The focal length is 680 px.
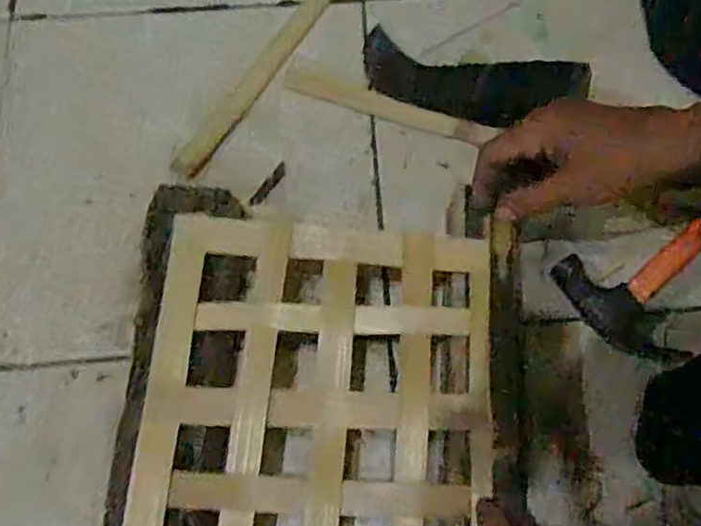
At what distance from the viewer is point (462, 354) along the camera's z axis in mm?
437

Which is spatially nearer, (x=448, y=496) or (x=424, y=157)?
(x=448, y=496)

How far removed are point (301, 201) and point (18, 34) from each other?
0.29 meters

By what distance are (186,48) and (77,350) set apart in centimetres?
26.3

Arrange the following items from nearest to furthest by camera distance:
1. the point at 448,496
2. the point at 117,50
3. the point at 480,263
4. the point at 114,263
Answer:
1. the point at 448,496
2. the point at 480,263
3. the point at 114,263
4. the point at 117,50

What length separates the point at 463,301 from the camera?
0.45 m

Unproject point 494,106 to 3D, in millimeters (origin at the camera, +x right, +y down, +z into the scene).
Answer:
(114, -125, 534)

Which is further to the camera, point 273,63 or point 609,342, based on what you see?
point 273,63

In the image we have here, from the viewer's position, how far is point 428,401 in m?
0.43

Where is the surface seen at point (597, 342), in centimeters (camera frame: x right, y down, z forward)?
(18.0, 5.8, 48.1)

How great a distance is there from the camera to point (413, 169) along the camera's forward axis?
0.54m

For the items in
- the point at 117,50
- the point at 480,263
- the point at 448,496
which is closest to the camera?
the point at 448,496

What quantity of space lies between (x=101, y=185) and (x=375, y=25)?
10.21 inches

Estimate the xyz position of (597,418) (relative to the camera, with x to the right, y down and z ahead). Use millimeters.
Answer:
(177, 111, 472)

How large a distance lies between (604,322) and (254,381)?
0.25 meters

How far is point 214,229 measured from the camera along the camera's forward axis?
470 millimetres

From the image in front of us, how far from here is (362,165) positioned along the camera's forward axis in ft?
1.79

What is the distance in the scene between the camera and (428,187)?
0.53m

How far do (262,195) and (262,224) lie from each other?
0.244ft

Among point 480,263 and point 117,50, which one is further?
point 117,50

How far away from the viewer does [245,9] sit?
598mm

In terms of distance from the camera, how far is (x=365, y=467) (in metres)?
0.42

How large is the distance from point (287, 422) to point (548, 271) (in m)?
0.21
